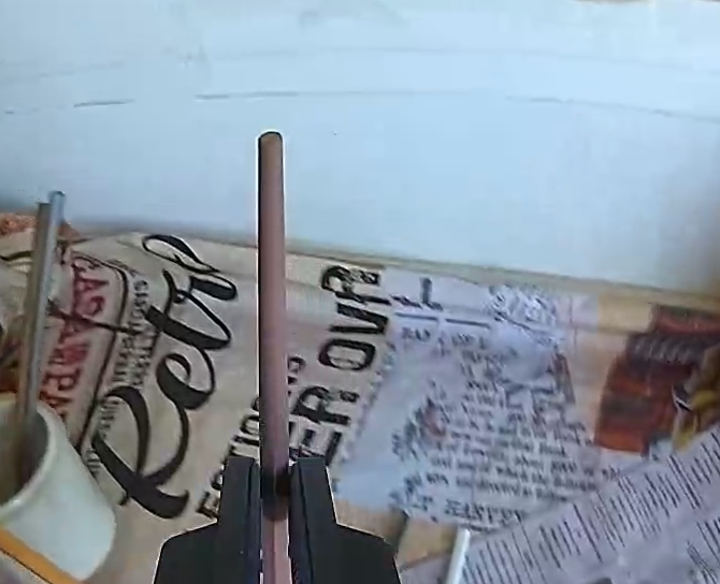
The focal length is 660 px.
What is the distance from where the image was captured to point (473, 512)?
0.362m

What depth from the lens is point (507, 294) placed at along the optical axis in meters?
0.411

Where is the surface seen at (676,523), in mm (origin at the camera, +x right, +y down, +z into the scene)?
(186, 129, 335)

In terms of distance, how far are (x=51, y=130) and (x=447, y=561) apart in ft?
1.392

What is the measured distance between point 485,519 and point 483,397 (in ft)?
0.288

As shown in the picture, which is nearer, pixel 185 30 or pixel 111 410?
pixel 185 30

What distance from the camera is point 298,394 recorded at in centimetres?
44.1

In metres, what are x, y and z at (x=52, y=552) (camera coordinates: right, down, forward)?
(-0.167, 0.145, 0.317)

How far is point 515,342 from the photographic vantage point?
452mm

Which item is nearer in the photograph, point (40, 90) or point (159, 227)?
point (40, 90)

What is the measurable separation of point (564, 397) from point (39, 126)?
0.440m

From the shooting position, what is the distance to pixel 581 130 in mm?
359

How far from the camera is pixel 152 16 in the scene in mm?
384

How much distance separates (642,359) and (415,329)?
163mm

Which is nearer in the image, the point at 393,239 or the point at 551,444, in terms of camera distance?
the point at 551,444

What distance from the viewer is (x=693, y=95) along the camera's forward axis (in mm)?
321

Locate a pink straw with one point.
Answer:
(271, 306)

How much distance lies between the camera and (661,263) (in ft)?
1.307
